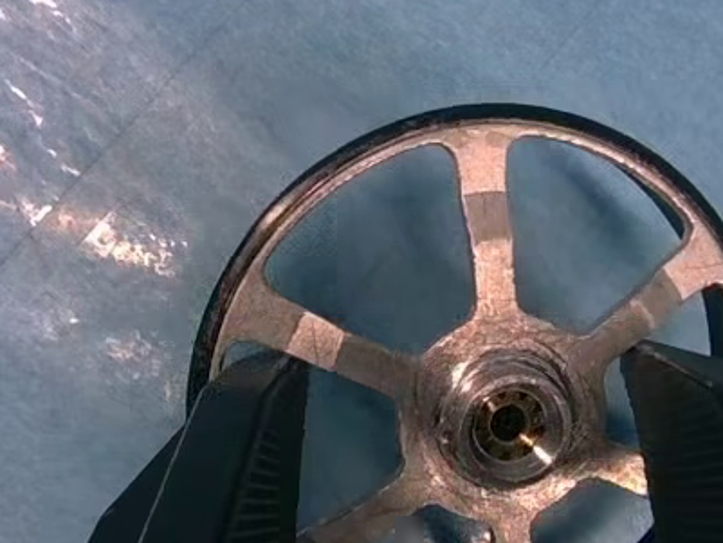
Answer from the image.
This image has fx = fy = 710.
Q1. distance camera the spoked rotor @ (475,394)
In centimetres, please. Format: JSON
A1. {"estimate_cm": 9.3}

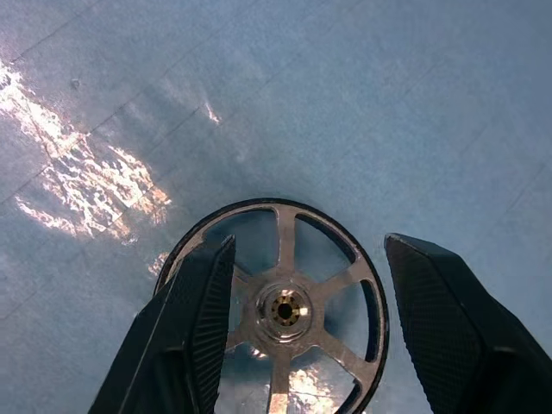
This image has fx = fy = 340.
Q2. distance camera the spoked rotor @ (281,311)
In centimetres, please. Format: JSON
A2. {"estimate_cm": 10.7}

